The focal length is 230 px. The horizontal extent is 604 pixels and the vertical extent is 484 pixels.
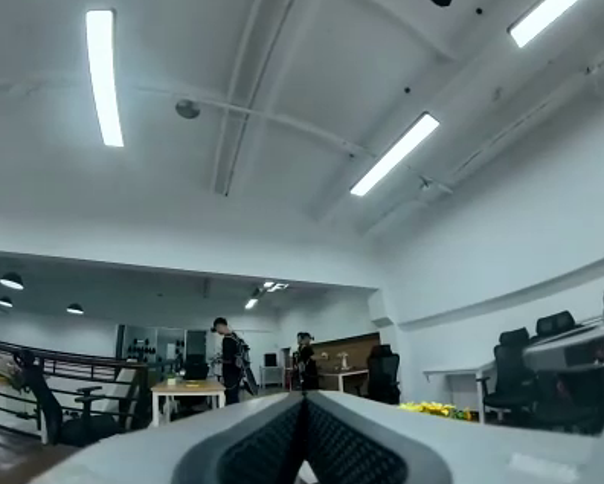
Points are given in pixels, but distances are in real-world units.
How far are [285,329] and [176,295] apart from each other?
2676 millimetres

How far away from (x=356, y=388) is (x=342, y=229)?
2.735 m

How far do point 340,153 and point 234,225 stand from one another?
171.9 centimetres

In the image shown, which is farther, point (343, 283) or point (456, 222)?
point (343, 283)

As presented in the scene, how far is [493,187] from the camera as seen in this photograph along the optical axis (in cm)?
243.8

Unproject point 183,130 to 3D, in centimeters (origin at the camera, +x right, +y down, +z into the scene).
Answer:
(-135.4, -133.3, 242.1)

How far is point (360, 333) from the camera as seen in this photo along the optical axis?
3997 millimetres

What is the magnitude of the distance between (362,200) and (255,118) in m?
1.976

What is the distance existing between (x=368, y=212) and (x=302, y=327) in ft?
10.171

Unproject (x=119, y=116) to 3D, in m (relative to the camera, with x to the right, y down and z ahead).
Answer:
(-1.507, -1.108, 1.544)

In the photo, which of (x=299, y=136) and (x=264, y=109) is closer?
(x=264, y=109)

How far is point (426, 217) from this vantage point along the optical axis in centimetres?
331.2

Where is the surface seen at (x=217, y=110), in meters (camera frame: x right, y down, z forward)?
(-0.897, -1.445, 2.286)

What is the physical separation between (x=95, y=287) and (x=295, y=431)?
237.00 inches

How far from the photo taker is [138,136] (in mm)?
2358

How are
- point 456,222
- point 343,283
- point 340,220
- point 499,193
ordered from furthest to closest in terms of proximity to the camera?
1. point 340,220
2. point 343,283
3. point 456,222
4. point 499,193

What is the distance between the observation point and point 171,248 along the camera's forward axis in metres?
2.666

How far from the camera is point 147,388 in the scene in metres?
1.954

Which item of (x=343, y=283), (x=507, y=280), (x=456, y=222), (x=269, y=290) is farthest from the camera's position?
(x=269, y=290)

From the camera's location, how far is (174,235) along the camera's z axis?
2.745 meters

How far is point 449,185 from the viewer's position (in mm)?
2948

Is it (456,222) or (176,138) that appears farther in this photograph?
(456,222)

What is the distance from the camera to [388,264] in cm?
378.9
